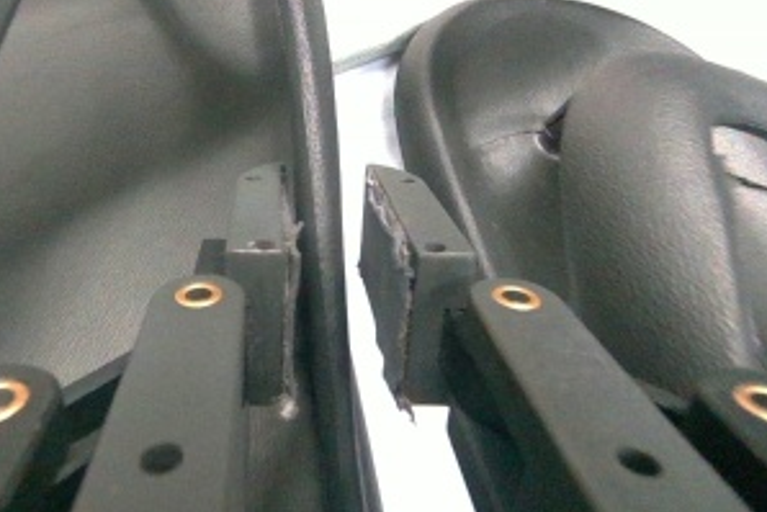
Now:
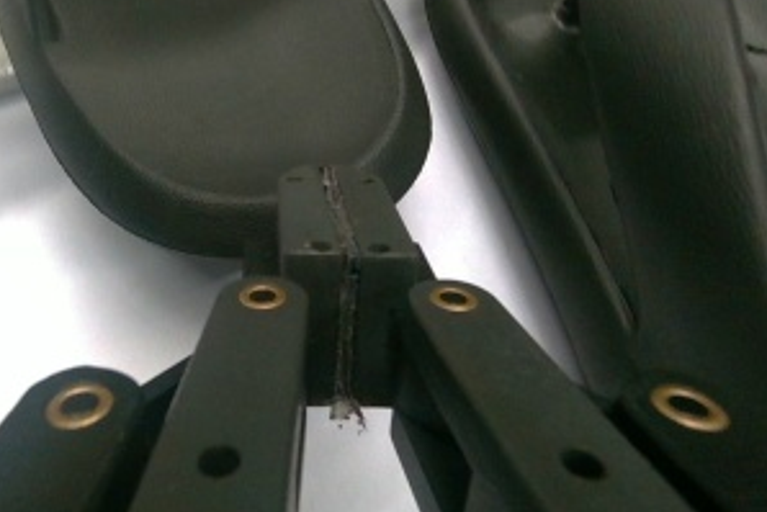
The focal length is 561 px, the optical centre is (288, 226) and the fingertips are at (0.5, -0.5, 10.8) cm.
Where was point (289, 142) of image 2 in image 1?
[206, 366]
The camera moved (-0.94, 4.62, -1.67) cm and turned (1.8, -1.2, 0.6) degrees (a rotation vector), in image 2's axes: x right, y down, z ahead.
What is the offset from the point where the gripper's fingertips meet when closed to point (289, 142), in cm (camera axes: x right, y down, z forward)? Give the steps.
Same point in image 1: (206, 366)
Lens distortion: small
Without the rotation = (206, 366) rotated by (-1.8, 1.2, -0.6) degrees = (219, 385)
Disparity in y = 385 - 142 = 243 px
Pixels from centre = 385 - 226 = 159 px
Depth = (focal length * move down - pixels from centre * move ahead) / disparity = (561 * 4.62 - 159 * (-1.67)) / 243 = (2591.82 - (-265.53)) / 243 = 2857.35 / 243 = 11.8 cm
Right of the camera = (x - centre x) * depth / focal length = (289 - 288) * 11.8 / 561 = 0.0 cm
Down from the camera = (y - centre y) * depth / focal length = (142 - 226) * 11.8 / 561 = -1.8 cm
From the fingertips = (right, down, depth) - fingertips = (0.0, -1.8, 11.8) - (0.5, -0.5, 10.8) = (-0.5, -1.3, 1.0) cm
Would closing now pinch that exact spot? maybe
